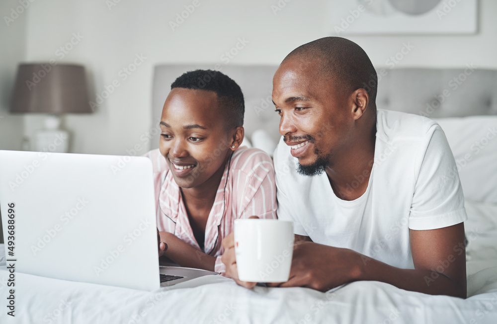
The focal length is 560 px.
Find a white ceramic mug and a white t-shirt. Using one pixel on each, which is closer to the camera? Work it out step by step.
White ceramic mug: at (263, 249), depth ≈ 72.1 cm
White t-shirt: at (387, 194), depth ≈ 101.7 cm
Comparison: 72.1 < 101.7
Answer: white ceramic mug
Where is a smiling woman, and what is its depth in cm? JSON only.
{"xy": [206, 170], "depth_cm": 111.1}
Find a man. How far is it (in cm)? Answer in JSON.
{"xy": [362, 180], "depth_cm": 107.8}
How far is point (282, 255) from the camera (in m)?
0.725
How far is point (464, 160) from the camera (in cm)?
157.6
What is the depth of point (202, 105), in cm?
110.2
